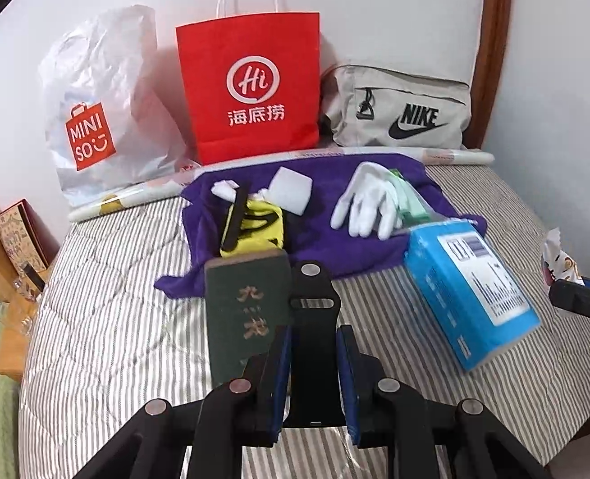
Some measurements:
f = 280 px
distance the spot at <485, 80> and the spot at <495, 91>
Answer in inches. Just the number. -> 1.6
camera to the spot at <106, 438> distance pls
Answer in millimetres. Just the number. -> 169
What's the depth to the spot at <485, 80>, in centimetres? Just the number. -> 53.3
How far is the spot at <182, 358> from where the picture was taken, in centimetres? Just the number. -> 24.0
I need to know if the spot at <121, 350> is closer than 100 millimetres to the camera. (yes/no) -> No.
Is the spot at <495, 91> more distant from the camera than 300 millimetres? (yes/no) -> Yes.
